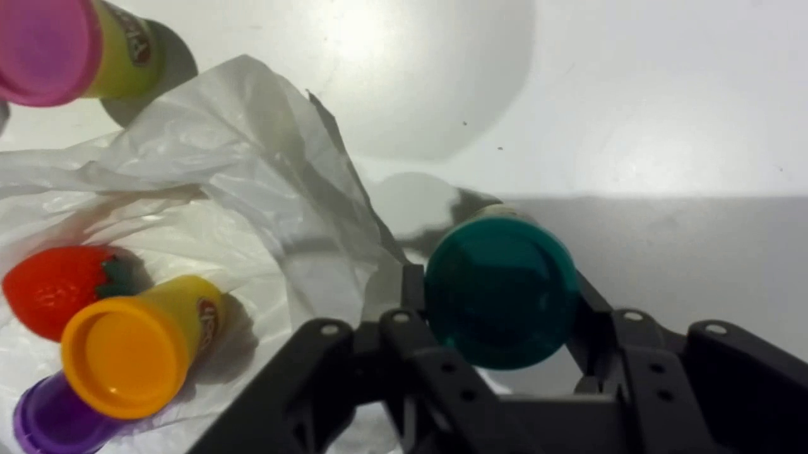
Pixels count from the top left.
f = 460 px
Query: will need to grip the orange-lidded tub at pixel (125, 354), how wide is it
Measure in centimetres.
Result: 4.6 centimeters.
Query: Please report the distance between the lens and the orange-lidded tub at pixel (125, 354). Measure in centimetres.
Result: 19.5 centimeters.
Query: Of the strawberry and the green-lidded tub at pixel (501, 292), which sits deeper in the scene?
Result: The strawberry.
